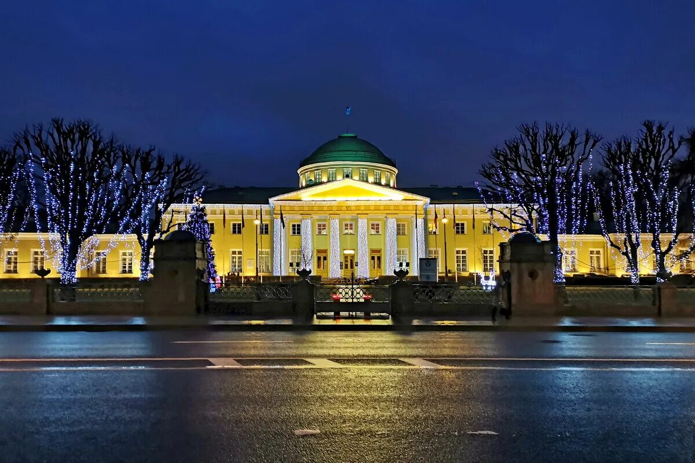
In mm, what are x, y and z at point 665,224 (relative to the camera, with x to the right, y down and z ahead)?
(32382, -737, 64062)

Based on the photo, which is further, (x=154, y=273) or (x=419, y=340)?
(x=154, y=273)

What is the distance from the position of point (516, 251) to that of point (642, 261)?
168 feet

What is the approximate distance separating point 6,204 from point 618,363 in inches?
1800

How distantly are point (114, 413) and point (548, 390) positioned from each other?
5399 millimetres

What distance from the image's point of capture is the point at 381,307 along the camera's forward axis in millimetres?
24688

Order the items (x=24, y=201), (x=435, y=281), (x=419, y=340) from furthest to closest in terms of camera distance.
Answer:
(x=24, y=201), (x=435, y=281), (x=419, y=340)

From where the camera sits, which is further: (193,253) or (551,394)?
(193,253)

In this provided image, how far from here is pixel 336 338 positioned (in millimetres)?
15914

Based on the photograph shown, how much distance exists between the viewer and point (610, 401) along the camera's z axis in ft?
25.0

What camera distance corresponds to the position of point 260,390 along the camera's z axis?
26.8ft

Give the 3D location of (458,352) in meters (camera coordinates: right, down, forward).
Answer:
(2.22, 2.41, 12.58)

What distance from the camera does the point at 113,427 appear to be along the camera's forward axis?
20.6ft

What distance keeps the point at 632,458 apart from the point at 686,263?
6961 centimetres

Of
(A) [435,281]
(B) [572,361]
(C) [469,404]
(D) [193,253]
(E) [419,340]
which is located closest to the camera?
(C) [469,404]

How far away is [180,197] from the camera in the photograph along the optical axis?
51062mm

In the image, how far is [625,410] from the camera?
716 cm

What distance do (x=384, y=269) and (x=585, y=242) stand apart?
933 inches

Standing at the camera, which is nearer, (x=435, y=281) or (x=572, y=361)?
(x=572, y=361)

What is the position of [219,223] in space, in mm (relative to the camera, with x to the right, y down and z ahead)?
(-16109, -1055, 79062)

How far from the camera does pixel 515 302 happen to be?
22.5m

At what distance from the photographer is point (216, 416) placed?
6727 mm

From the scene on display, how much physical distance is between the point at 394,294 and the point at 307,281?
3.25 m
